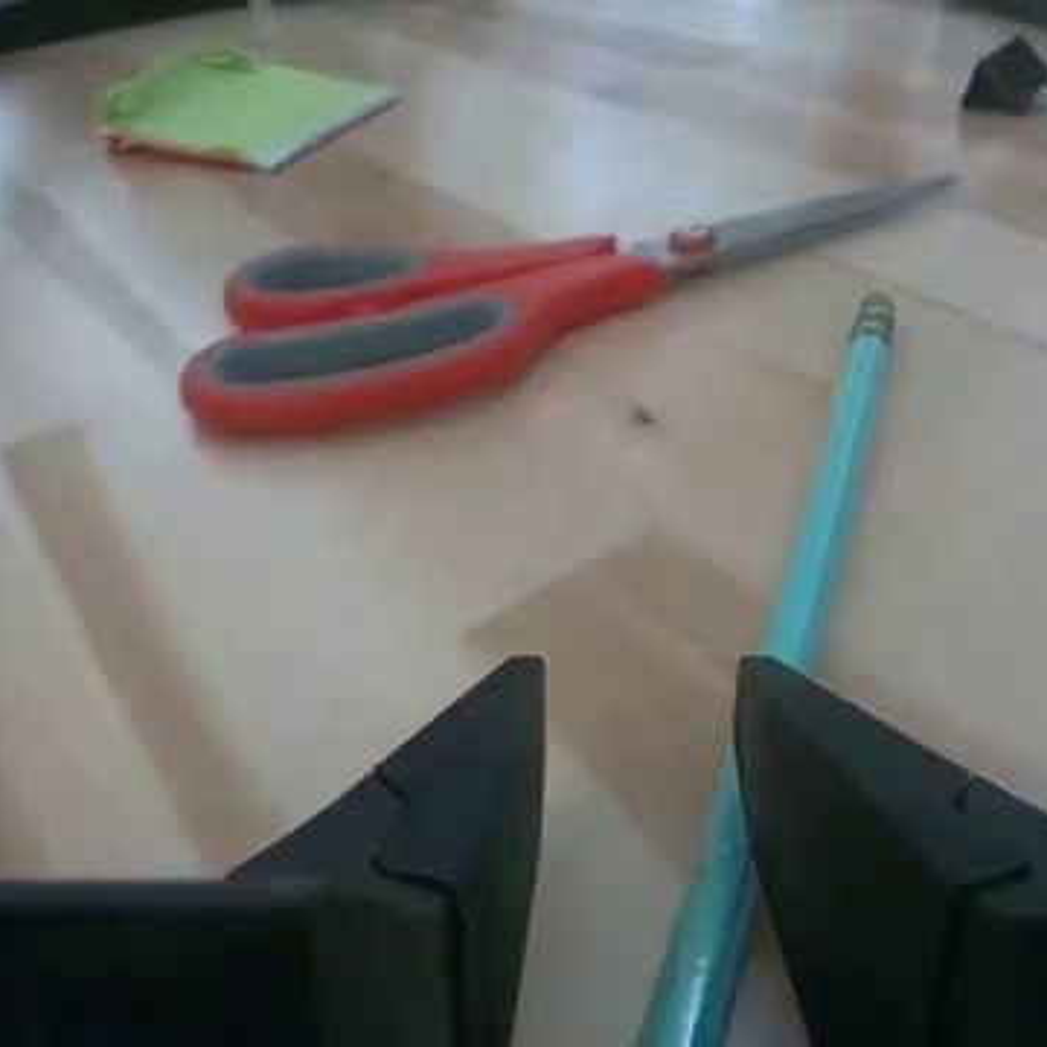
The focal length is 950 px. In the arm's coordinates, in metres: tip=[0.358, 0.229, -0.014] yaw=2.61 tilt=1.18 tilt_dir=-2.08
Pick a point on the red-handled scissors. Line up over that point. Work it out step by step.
Red-handled scissors: at (391, 333)
Going straight down, the gripper lands at: (643, 749)
Offset right in the image ≈ -0.043 m
Offset up in the image ≈ 0.097 m
Image right, in the arm's axes = (cos(yaw), sin(yaw)) = (cos(2.61), sin(2.61)) = (-0.862, 0.507)
Image up, in the arm's axes = (-sin(yaw), cos(yaw)) = (-0.507, -0.862)
Move = offset right · image right + offset up · image up = -0.043 · (-0.862, 0.507) + 0.097 · (-0.507, -0.862) = (-0.012, -0.105) m
Goal = tip + move = (0.358, 0.229) + (-0.012, -0.105) = (0.346, 0.124) m
Distance to move = √((-0.012)² + (-0.105)²) = 0.106 m
Lined up already (within 0.02 m)? 0.106 ≥ 0.02, so no
